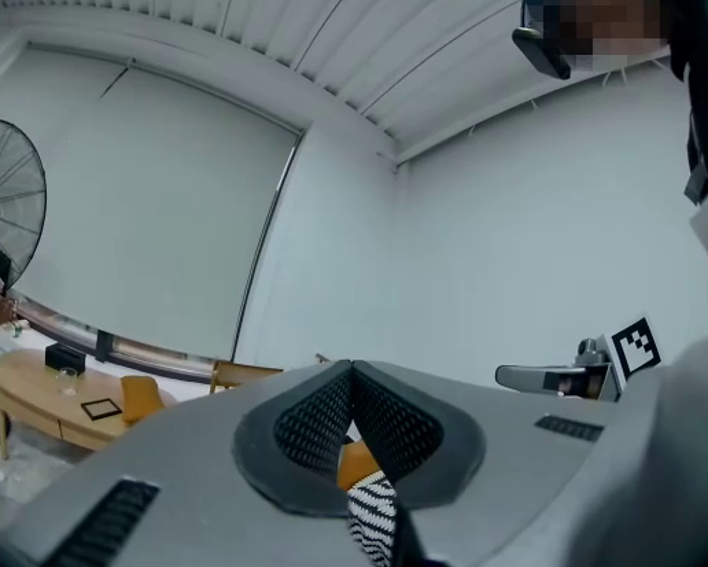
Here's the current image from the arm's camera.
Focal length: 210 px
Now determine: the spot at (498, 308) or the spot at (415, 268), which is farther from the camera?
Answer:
the spot at (415, 268)
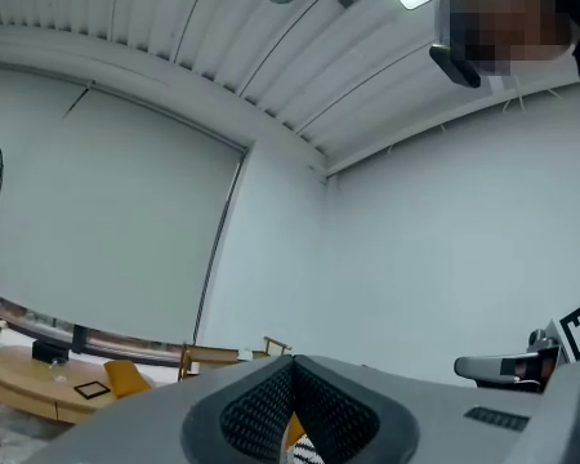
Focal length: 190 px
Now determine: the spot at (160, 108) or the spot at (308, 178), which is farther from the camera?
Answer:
the spot at (308, 178)
